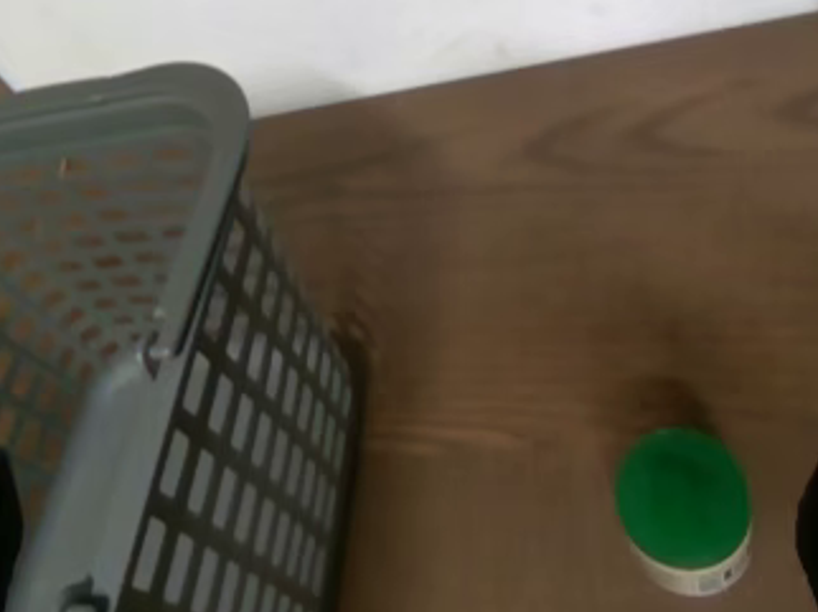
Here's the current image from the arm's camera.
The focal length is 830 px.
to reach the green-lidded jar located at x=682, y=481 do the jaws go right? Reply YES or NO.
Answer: YES.
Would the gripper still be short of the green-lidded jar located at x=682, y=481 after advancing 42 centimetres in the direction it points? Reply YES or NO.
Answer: NO.
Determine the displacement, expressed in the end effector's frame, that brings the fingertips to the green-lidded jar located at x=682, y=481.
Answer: Right 14.2 centimetres, down 23.8 centimetres, forward 24.1 centimetres.
